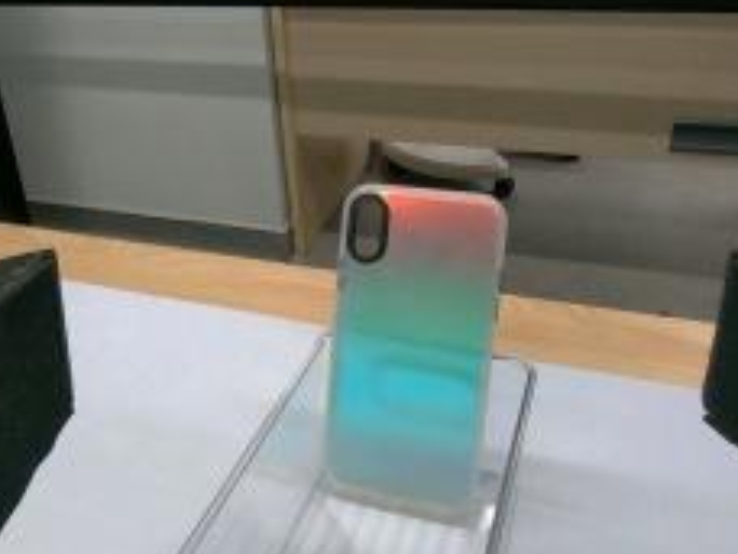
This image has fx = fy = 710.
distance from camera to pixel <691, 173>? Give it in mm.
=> 2116 mm
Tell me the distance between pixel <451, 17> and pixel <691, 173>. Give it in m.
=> 1.113 m
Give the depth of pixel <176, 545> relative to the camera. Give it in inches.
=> 12.7 in
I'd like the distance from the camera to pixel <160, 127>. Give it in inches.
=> 65.2 in
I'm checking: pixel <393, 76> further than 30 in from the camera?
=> Yes
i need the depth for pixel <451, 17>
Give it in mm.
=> 1352 mm
